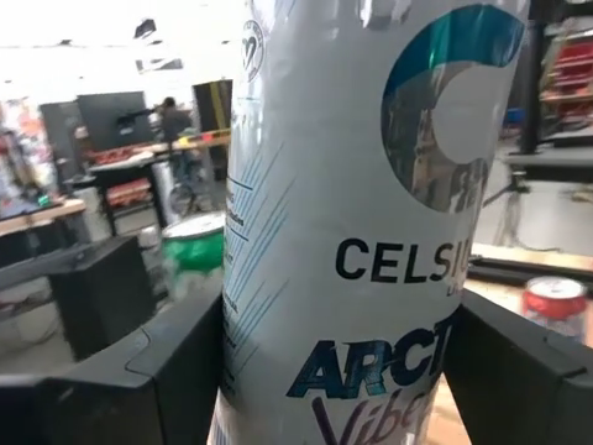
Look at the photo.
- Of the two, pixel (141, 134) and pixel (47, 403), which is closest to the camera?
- Pixel (47, 403)
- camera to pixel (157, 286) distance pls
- 10 ft
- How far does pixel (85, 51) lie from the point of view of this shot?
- 15 ft
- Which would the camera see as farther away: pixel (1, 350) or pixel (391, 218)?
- Pixel (1, 350)
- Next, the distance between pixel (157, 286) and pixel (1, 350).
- 3 ft
